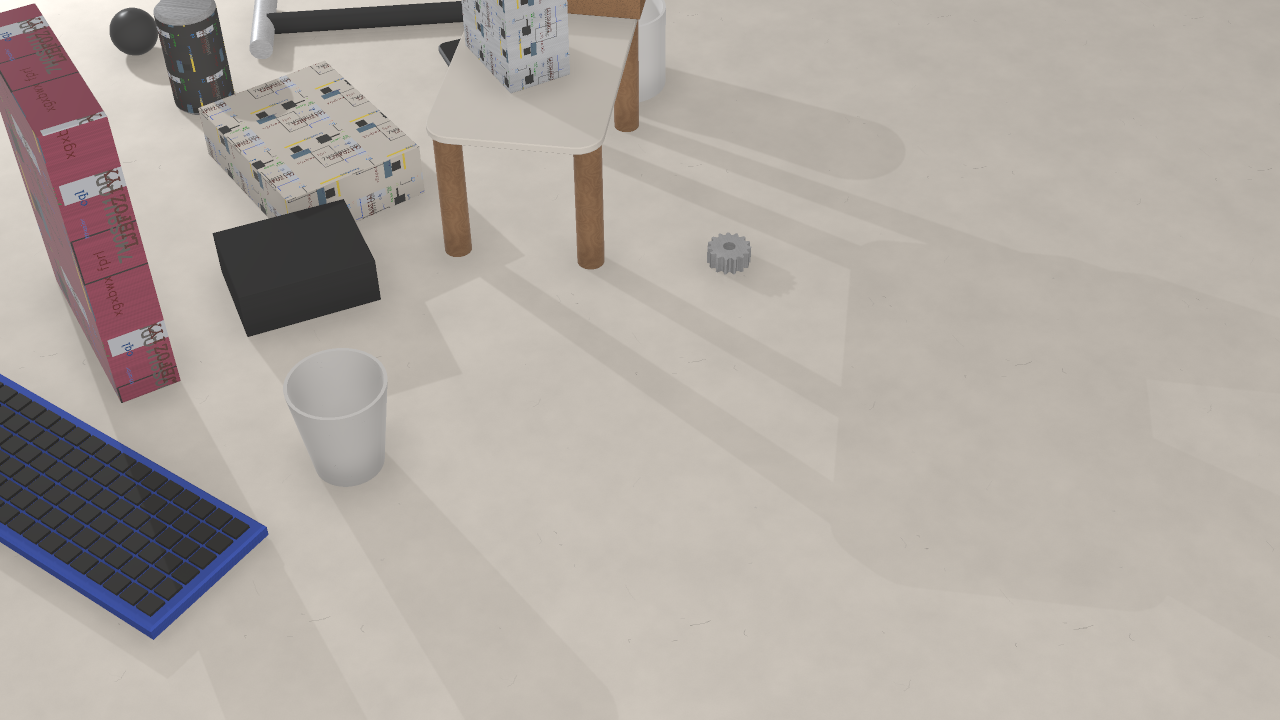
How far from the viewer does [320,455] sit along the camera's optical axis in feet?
4.440

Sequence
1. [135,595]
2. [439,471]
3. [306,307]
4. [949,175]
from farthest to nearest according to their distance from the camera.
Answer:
[949,175], [306,307], [439,471], [135,595]

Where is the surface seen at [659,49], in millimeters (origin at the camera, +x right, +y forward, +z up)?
(22, 1777, 343)

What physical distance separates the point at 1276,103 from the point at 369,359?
3.526 ft

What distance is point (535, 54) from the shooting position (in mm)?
1525

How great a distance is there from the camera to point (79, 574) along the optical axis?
129.7cm

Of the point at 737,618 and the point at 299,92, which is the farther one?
the point at 299,92

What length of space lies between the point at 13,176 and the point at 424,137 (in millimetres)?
435

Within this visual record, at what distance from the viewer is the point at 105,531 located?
1327mm

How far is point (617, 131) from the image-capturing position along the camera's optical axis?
5.784ft

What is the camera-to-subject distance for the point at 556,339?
151.9cm

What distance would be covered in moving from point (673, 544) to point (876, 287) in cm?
38.4

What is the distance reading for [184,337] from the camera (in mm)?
1523

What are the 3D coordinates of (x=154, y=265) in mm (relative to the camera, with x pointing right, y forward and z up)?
(-483, 1600, 94)

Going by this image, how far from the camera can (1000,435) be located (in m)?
1.425

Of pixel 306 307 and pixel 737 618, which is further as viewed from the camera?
pixel 306 307

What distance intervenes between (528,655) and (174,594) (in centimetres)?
28.8
